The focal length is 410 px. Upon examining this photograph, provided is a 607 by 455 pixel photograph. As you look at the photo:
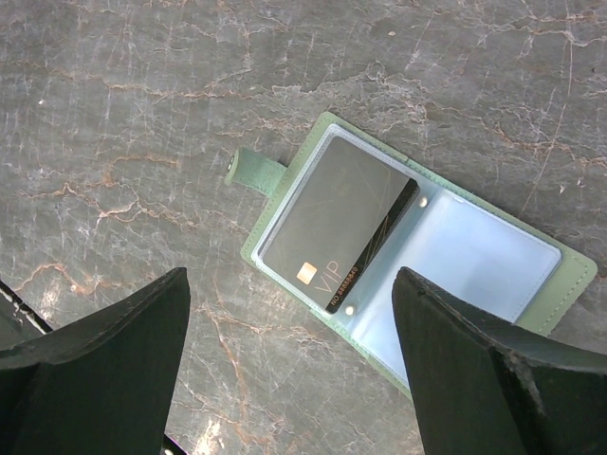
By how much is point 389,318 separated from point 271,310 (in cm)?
7.5

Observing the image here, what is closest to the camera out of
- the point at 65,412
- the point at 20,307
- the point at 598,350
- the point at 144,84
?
the point at 65,412

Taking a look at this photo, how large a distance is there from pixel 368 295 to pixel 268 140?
113mm

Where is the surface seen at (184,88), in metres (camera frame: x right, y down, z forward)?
(-0.083, -0.097, 0.284)

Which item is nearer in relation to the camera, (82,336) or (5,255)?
(82,336)

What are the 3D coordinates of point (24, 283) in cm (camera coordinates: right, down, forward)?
(-24.1, 4.9, 34.6)

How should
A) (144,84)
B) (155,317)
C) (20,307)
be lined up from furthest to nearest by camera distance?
(20,307) > (144,84) > (155,317)

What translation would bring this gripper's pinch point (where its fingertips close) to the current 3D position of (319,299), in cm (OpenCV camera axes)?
(1.3, 2.3, 8.1)

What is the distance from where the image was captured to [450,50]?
0.714 feet

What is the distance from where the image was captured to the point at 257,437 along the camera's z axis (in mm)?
257

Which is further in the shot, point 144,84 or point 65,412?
point 144,84

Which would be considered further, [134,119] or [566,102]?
[134,119]

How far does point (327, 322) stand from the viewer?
0.785 feet

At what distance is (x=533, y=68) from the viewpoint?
203mm

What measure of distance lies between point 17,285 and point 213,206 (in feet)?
0.70

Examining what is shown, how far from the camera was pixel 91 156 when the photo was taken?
31.8 cm

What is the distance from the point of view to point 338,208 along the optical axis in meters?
0.23

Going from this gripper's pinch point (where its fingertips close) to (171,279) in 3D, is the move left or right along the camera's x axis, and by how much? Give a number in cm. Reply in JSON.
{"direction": "left", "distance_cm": 3.7}

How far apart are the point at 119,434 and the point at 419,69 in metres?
0.21

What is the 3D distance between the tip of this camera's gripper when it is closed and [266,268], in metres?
0.10

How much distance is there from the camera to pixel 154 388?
0.11m

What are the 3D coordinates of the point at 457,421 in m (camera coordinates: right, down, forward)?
(0.034, 0.043, 0.091)

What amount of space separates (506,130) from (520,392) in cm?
17.4

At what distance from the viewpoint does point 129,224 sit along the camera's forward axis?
30.1 cm

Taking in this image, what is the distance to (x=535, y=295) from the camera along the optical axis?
0.618 ft

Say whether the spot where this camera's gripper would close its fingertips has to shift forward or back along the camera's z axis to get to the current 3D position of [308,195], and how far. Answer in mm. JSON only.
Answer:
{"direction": "forward", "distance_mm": 85}

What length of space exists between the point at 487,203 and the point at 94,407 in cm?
18.8
